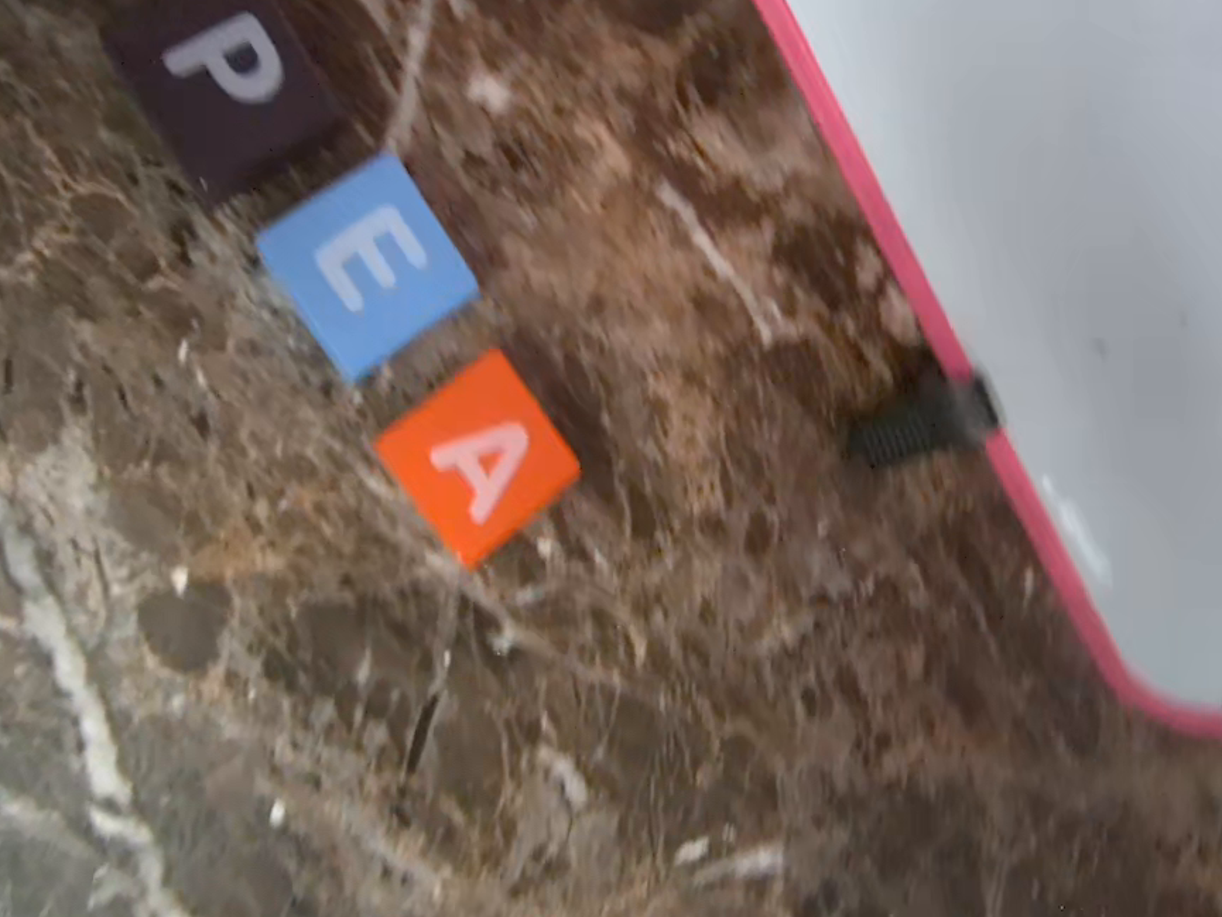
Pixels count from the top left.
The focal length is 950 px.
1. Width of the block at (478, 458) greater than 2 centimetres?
yes
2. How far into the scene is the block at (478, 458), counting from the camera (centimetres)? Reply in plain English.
Close to 18.8 centimetres.
